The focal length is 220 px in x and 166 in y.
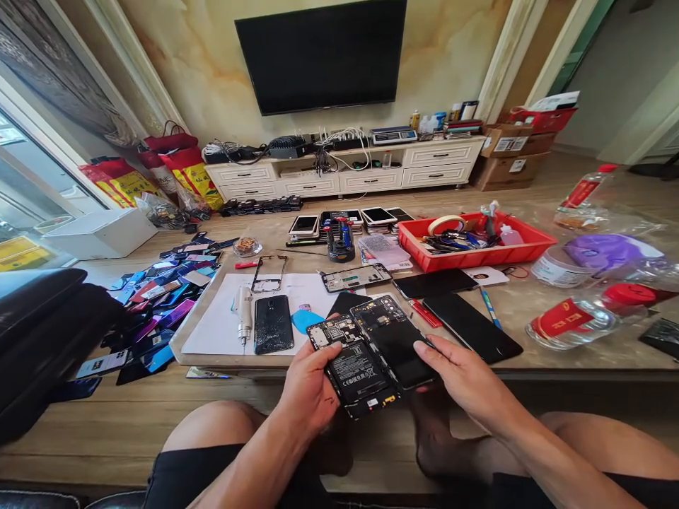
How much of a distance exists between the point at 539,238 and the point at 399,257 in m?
0.327

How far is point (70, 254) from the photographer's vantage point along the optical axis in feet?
4.625

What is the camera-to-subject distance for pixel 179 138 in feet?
4.931

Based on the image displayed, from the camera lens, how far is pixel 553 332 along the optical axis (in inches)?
15.07

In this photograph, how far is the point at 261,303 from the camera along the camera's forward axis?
1.634ft

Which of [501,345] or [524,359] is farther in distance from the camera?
[501,345]

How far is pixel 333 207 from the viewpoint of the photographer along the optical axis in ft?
5.978

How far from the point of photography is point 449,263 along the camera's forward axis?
1.805 feet

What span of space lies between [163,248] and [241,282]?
4.840ft

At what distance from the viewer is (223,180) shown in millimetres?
1710

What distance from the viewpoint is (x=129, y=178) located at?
4.952ft

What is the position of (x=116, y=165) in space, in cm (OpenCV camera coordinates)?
(-156.0, -82.6, 140.5)

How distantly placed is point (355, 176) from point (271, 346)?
1.761 metres

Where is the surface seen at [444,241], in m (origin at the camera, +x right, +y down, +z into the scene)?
(0.292, -0.048, 0.652)

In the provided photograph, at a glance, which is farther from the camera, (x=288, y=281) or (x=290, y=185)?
(x=290, y=185)

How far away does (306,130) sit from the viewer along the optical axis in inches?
68.52

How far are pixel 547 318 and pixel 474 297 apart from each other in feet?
0.400

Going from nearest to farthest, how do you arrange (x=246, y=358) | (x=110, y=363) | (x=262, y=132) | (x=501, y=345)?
(x=246, y=358), (x=501, y=345), (x=110, y=363), (x=262, y=132)

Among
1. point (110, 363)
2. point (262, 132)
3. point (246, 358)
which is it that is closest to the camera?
point (246, 358)

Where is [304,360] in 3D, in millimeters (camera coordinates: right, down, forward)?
(-46, 183, 283)

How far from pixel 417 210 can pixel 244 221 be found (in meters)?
1.425

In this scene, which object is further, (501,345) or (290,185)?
(290,185)

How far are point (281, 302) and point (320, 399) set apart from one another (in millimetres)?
273
